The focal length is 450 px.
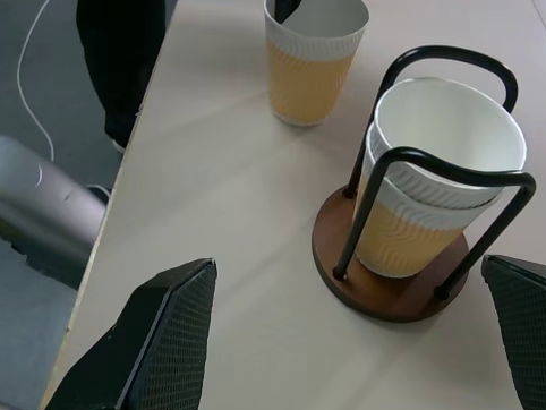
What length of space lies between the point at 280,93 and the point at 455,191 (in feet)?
0.622

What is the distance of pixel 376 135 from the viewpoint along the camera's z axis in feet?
0.672

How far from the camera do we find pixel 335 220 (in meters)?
0.288

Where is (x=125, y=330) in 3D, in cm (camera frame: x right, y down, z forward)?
(-2.3, 2.0, 7.1)

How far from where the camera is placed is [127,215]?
293mm

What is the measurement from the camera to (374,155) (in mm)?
211

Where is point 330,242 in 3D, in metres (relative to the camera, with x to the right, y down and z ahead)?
(0.036, 0.024, 0.278)

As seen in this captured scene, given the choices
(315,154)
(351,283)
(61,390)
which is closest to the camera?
(61,390)

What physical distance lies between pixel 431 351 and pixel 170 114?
0.820ft

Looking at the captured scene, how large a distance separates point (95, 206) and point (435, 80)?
379 mm

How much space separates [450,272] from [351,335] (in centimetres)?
7.4

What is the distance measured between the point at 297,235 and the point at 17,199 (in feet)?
0.934

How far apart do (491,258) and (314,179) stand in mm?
227

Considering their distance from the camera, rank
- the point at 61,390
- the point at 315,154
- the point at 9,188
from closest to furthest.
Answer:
1. the point at 61,390
2. the point at 315,154
3. the point at 9,188

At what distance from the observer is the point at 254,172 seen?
32.3cm

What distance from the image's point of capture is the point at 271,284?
27.4 centimetres

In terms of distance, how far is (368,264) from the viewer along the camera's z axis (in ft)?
0.842

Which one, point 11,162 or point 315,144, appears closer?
point 315,144

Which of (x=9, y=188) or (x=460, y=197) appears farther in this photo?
(x=9, y=188)

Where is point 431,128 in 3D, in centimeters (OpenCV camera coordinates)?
(8.7, -4.2, 23.9)

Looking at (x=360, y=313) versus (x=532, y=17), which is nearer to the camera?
(x=360, y=313)

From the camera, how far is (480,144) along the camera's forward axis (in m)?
0.226

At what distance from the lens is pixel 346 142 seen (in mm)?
350
